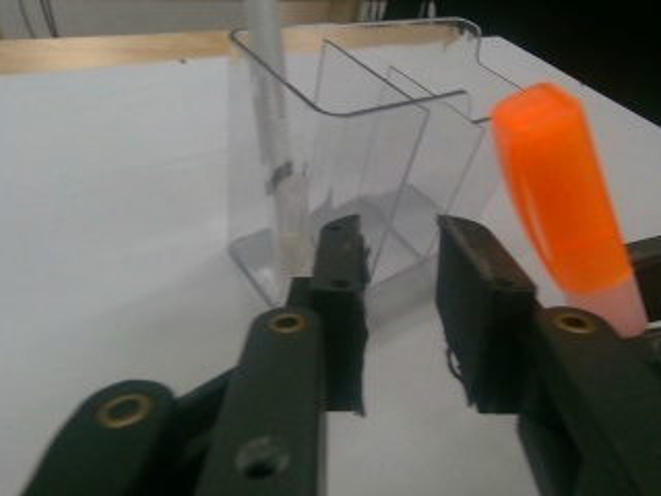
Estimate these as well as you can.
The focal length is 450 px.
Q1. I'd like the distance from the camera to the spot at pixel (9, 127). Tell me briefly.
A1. Maybe 10.3 inches.

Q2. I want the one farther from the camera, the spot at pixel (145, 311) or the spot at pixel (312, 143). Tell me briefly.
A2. That's the spot at pixel (145, 311).

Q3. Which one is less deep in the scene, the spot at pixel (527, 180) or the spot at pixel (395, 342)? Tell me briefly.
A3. Pretty sure it's the spot at pixel (527, 180).

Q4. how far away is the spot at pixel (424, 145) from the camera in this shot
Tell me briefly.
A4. Maybe 6.2 inches.

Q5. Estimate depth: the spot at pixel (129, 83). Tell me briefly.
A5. Approximately 12.5 inches.

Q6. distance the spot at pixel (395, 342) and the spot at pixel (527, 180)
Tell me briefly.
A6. It comes to 4.8 inches.

